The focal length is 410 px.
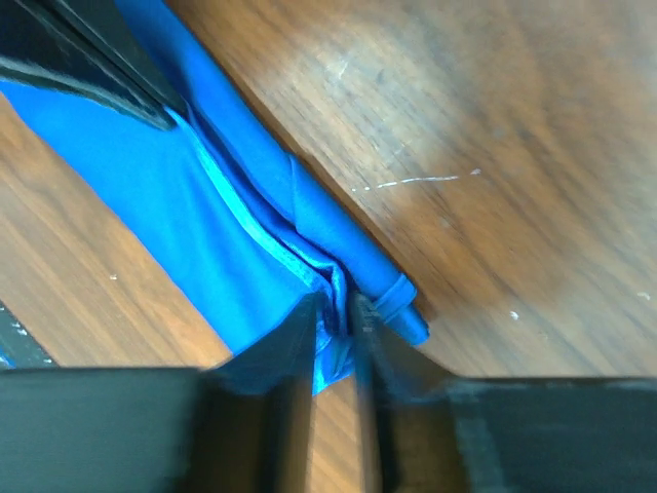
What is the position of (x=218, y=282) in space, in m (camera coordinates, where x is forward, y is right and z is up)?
(0.187, -0.055, -0.014)

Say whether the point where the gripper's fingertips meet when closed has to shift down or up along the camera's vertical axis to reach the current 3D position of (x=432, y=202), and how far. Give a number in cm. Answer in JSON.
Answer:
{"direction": "up", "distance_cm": 3.5}

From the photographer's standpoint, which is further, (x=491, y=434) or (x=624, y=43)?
(x=624, y=43)

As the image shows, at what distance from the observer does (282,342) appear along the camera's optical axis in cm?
9.6

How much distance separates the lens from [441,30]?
11.4cm

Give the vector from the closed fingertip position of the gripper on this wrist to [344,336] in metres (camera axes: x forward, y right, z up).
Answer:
(0.006, 0.004, -0.014)

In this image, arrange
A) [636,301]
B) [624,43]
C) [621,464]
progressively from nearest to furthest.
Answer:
[621,464]
[624,43]
[636,301]

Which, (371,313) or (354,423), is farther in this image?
(354,423)

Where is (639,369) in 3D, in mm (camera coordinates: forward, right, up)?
(129, 98, -38)

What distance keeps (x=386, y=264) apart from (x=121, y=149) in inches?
5.18

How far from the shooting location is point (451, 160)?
128 mm

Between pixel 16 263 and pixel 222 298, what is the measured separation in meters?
0.204

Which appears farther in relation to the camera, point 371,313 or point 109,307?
point 109,307

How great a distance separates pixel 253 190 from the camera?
15.6 centimetres

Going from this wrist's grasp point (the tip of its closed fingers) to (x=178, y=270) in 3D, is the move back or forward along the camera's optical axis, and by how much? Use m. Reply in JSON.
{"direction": "forward", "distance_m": 0.050}

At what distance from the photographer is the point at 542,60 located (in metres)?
0.107

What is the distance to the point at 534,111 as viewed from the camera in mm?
113

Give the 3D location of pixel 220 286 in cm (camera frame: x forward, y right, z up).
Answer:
(18.7, -5.4, -1.5)

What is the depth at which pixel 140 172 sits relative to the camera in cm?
18.3

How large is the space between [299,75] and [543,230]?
0.312ft

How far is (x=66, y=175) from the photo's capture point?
0.720 ft

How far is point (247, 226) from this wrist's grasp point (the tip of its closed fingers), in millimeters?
44

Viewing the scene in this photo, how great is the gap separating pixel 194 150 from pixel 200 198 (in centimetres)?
2.1

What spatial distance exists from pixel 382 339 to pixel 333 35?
0.096 meters

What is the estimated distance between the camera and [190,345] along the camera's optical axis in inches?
9.26

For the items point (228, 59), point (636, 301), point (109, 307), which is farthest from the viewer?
point (109, 307)

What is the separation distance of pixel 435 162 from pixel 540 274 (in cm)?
5.0
